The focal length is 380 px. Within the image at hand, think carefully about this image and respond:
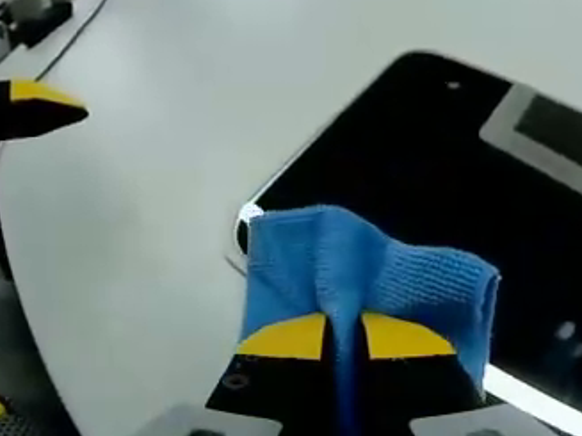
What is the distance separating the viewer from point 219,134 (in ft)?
0.70

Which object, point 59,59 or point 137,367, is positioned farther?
point 59,59

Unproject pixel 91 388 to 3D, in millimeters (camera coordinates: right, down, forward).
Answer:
(-96, 86, 149)

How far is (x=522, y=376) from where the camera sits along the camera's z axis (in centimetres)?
10.6

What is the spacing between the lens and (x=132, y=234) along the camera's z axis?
0.625 ft

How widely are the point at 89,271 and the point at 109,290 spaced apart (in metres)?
0.02

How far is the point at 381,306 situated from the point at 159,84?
23.1 centimetres

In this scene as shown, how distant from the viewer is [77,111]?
17.6 centimetres

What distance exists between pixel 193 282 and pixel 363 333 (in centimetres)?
9.0

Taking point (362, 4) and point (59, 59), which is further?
point (59, 59)

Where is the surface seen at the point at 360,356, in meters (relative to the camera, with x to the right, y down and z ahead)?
(0.018, 0.040, 0.100)

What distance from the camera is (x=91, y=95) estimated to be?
0.28 metres

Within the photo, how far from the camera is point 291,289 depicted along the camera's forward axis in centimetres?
13.1

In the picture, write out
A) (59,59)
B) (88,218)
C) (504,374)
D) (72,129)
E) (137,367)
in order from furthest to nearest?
(59,59), (72,129), (88,218), (137,367), (504,374)

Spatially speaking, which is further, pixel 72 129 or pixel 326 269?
pixel 72 129

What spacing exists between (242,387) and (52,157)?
0.26 metres

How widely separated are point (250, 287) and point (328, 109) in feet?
0.36

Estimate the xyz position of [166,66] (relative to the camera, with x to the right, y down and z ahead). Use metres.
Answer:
(-0.102, -0.116, 0.270)

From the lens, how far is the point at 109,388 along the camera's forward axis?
148mm

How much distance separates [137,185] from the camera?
20.7cm

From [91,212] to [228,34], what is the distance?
17.4cm

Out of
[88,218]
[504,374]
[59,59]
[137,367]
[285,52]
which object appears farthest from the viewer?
[59,59]

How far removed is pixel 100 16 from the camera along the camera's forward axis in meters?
0.40
